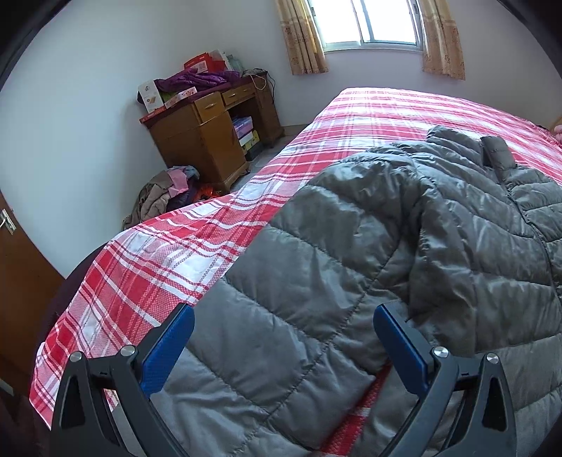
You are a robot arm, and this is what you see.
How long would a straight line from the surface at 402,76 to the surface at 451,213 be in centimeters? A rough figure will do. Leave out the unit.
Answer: 179
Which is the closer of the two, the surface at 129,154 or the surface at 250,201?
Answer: surface at 250,201
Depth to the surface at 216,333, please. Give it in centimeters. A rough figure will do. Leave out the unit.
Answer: 13
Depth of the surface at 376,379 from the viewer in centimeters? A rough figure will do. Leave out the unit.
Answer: 10
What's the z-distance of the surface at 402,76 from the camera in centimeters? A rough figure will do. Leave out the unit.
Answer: 111
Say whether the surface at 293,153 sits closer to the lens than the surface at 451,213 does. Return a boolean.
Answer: false
